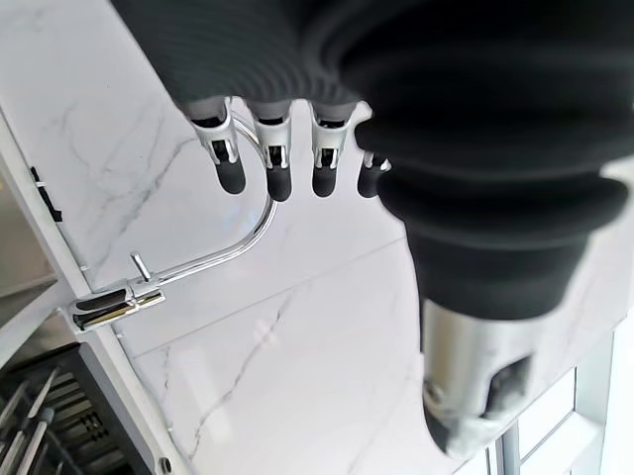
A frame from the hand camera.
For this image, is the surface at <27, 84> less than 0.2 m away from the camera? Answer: no
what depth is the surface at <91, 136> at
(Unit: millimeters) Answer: 468 mm
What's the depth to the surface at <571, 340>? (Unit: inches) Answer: 48.3 in
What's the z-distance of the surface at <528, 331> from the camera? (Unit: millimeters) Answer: 64 mm
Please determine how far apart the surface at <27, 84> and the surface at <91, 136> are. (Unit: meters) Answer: 0.094 m
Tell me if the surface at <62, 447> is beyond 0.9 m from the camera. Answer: no
